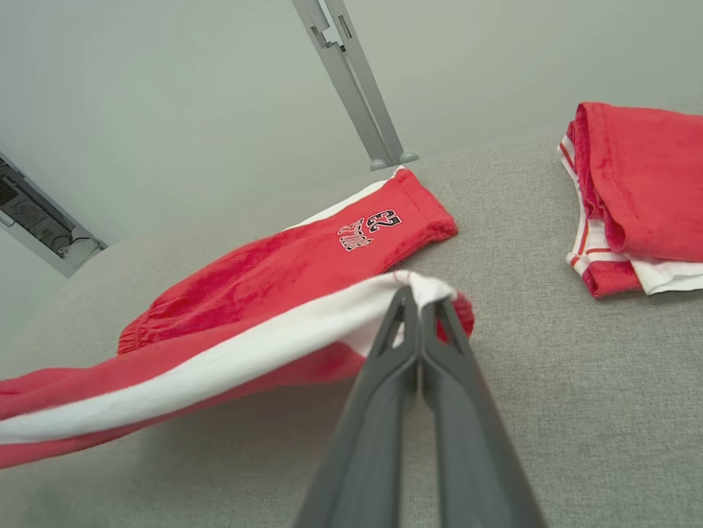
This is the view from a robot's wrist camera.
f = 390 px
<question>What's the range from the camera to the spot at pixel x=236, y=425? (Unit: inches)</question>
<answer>12.2 in</answer>
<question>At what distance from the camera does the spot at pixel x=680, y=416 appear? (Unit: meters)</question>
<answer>0.176 m</answer>
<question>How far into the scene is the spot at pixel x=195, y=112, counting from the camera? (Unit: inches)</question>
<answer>34.8 in</answer>
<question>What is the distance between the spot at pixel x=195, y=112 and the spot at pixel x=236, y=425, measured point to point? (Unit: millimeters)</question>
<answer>767 mm</answer>
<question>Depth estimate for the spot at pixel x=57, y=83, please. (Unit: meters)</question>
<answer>0.930 m</answer>
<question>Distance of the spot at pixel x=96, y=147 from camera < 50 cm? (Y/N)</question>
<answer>N</answer>
